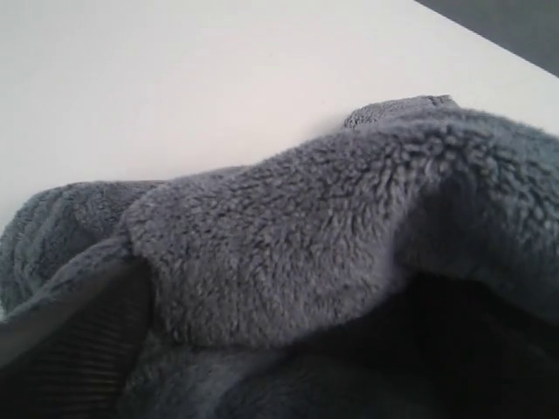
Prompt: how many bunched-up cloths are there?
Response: just one

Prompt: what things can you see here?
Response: there's a fuzzy grey cloth bunched up on a plain white surface, with a darker grey area in the top right corner.

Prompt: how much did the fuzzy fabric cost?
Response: i can't tell what it cost from a photo.

Prompt: Distance of the plush towel near (288, 262) from the lens?
Response: 9.4 centimetres

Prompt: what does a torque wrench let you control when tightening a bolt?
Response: how much torque is applied

Prompt: need distance the surface at (503, 326) to the plush towel near (288, 262)
Response: 4.3 centimetres

